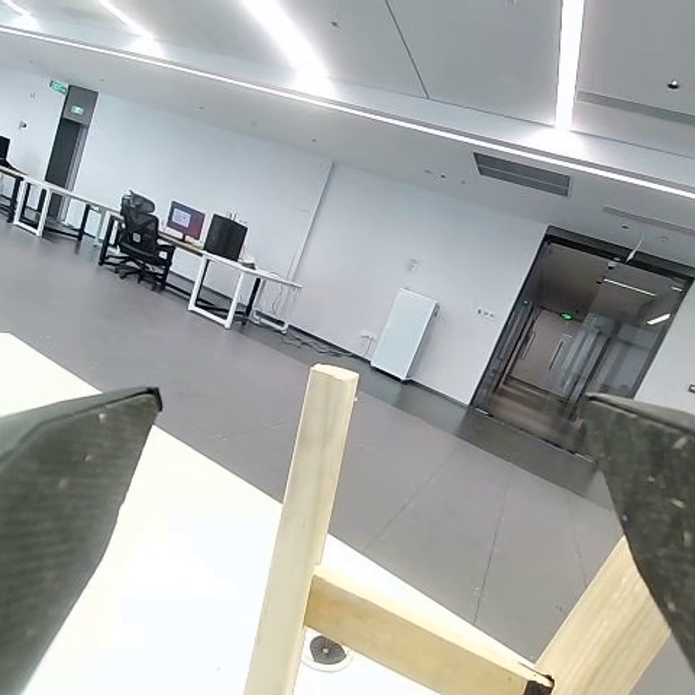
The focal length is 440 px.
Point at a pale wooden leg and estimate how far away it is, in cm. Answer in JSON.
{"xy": [329, 391], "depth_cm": 19.2}
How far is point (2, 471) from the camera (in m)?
0.053
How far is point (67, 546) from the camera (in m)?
0.065
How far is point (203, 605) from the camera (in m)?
0.336
